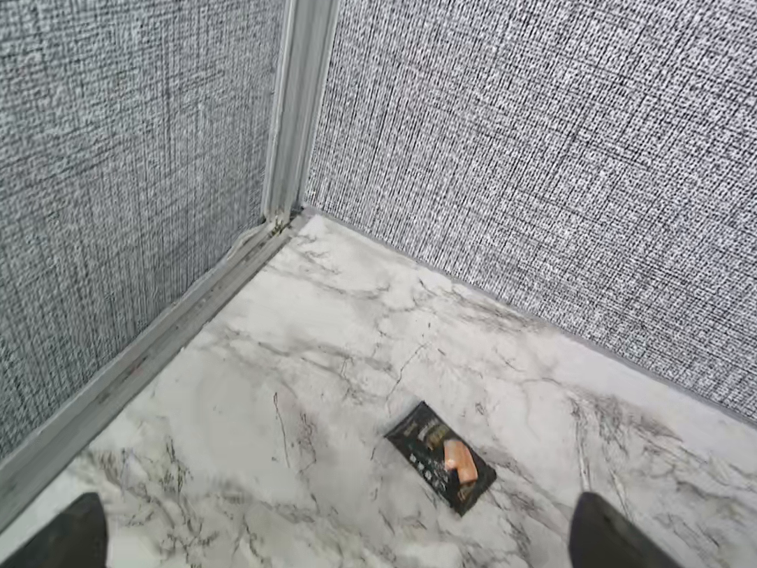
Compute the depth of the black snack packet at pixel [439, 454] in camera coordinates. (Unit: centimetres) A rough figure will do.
Approx. 35 cm
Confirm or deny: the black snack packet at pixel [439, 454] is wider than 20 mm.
Yes
